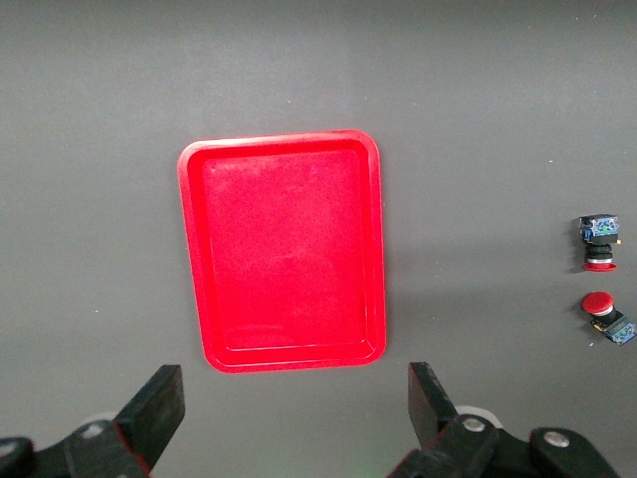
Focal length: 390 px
pixel column 356, row 454 camera distance: 626 mm
distance between pixel column 192, row 245 and pixel column 401, row 393: 390 mm
depth to pixel column 192, row 245: 532 mm
